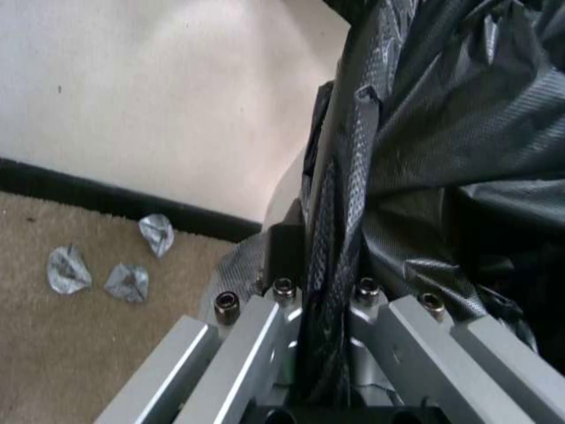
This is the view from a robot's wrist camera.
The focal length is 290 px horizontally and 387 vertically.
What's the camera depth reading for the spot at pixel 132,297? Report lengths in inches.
roughly 17.5 inches
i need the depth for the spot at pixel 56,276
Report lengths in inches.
roughly 15.8 inches
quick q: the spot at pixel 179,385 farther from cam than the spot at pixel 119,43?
no
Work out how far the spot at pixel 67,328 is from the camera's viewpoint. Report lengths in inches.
roughly 15.2 inches
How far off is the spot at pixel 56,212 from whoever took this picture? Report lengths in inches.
roughly 17.3 inches
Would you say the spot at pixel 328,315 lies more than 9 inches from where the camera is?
no
